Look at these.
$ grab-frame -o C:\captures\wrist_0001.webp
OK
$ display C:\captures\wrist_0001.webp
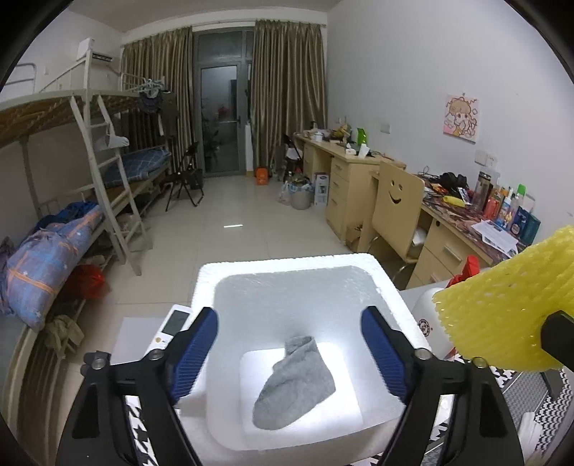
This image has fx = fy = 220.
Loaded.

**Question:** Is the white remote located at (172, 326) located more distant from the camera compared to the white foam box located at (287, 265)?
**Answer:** yes

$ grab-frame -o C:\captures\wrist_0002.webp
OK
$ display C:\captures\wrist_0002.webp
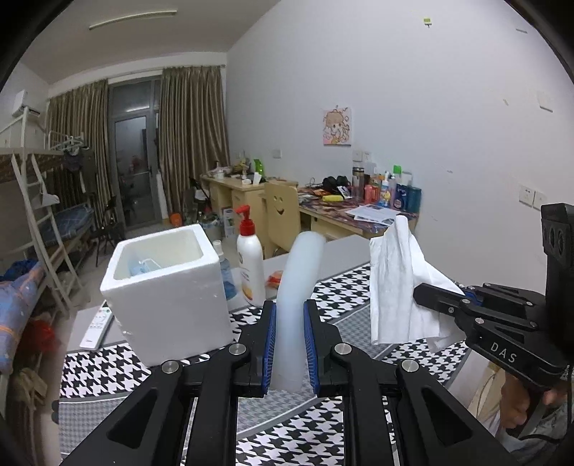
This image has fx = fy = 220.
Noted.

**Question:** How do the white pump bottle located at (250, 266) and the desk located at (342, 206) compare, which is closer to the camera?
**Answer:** white pump bottle

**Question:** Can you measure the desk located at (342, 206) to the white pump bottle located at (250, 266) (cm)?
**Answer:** 89

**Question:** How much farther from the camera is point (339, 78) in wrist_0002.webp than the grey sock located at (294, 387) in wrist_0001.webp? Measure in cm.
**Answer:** 107

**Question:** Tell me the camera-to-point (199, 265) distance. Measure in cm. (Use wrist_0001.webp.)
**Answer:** 161

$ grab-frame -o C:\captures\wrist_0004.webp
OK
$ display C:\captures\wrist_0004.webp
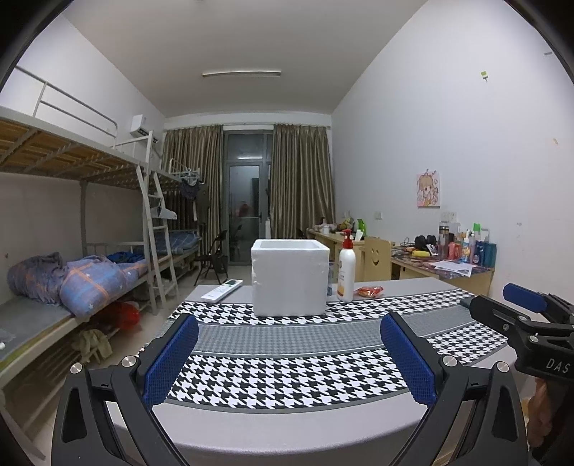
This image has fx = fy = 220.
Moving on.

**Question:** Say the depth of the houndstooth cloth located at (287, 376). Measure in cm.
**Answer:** 29

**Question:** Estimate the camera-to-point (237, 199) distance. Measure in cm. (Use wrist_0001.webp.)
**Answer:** 267

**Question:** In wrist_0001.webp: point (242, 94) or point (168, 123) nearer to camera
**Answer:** point (168, 123)

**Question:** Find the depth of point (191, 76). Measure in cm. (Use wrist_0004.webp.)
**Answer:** 230

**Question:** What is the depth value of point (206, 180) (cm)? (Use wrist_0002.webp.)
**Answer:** 305

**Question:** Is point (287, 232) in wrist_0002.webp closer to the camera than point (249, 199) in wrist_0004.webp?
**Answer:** yes

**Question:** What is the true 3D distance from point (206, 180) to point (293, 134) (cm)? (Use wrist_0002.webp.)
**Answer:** 170

